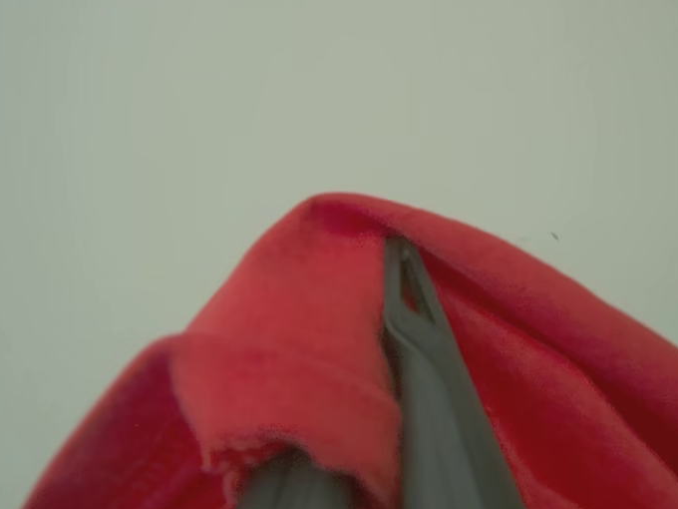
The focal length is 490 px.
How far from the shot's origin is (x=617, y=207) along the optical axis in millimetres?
416

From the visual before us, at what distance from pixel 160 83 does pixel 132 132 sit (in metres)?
0.033

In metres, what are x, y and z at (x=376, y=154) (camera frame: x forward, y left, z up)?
(0.333, -0.026, 0.068)

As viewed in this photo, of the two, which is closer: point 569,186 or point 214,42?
point 214,42

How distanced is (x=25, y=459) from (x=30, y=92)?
8.35 inches

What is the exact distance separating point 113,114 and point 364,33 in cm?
18.6

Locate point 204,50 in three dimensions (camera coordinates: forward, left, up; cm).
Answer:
(30.9, 8.4, 12.9)

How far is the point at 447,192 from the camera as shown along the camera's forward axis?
1.154ft

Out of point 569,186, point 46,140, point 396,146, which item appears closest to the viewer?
point 46,140

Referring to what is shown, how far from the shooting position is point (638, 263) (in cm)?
41.3

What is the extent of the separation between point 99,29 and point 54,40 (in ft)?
0.087

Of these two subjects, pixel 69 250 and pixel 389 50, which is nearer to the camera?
pixel 69 250

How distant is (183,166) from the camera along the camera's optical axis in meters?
0.300

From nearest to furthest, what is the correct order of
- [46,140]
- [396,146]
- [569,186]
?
[46,140], [396,146], [569,186]

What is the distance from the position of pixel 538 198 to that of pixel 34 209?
34.3cm

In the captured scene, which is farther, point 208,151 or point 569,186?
point 569,186

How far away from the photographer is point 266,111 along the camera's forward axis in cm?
31.5

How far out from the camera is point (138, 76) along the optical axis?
287mm

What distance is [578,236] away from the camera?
1.289 feet

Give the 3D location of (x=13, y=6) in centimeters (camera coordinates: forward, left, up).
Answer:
(27.6, 18.5, 14.1)

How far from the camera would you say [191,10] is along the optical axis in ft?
1.052

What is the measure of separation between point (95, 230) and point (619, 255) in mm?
395

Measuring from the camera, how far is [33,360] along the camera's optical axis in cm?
29.0
